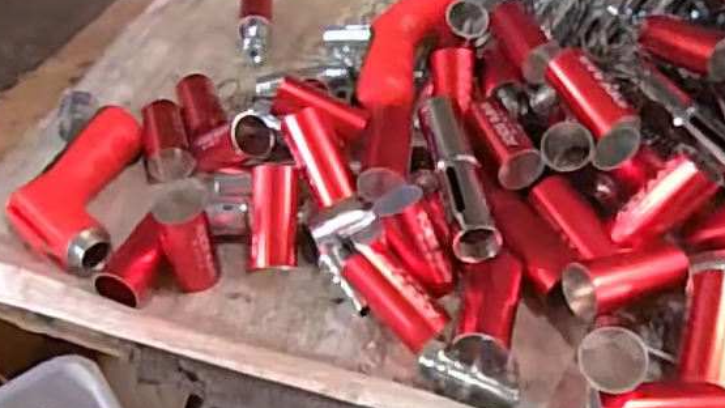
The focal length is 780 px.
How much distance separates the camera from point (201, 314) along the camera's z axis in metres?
0.46

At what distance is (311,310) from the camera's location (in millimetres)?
456

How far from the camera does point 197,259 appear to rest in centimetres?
45.4

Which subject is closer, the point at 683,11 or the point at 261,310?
the point at 261,310

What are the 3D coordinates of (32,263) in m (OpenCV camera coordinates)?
(-0.206, 0.037, 0.481)

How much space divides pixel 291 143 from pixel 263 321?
0.11 m

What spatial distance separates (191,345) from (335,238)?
0.346 ft

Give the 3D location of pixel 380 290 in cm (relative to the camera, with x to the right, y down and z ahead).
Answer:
(1.0, 4.7, 42.3)

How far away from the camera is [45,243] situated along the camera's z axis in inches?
19.27

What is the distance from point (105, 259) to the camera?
48.3cm

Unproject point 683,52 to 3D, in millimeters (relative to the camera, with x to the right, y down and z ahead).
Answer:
(206, -97, 500)

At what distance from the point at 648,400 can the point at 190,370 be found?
0.795 ft

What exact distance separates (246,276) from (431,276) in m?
0.12

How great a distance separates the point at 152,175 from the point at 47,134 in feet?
0.33

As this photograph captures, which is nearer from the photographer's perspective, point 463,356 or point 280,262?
point 463,356

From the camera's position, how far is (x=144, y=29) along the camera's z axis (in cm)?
68.1

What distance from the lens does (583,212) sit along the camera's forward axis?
0.46 meters

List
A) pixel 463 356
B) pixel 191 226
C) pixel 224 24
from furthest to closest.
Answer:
pixel 224 24
pixel 191 226
pixel 463 356

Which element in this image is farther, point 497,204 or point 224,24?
point 224,24

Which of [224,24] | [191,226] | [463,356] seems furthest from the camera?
[224,24]

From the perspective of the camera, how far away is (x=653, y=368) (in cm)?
41.2

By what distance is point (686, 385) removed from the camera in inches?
15.07

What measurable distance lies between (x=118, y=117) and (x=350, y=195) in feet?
0.65
